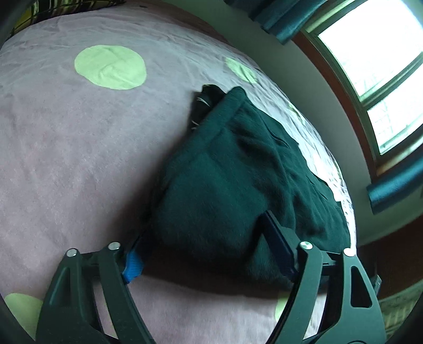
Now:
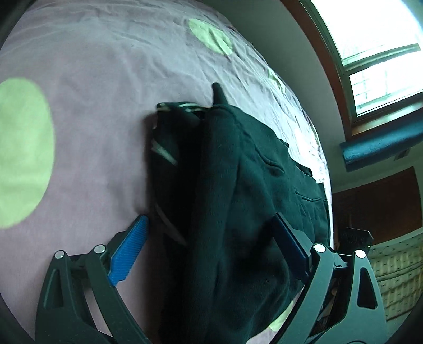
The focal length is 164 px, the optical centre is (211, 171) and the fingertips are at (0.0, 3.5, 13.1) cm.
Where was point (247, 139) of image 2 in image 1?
[250, 111]
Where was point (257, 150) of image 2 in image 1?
[263, 123]
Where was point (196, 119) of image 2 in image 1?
[220, 93]
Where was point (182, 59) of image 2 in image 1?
[219, 77]
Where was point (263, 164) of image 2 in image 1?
[267, 135]
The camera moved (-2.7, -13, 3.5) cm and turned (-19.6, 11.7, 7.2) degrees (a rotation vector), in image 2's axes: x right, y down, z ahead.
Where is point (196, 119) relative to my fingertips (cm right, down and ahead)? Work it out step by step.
Same point in image 1: (220, 93)
Lens distortion: too large to triangulate
Depth ≈ 11.8 cm
Right of the camera ≈ -1.1 cm
Down from the camera ≈ -3.9 cm
Offset = (right, down, depth) − fingertips = (-1.1, -3.9, 11.8) − (0.0, 3.5, 13.1) = (-1.1, -7.4, -1.3) cm
Is that point where the fingertips would close? no
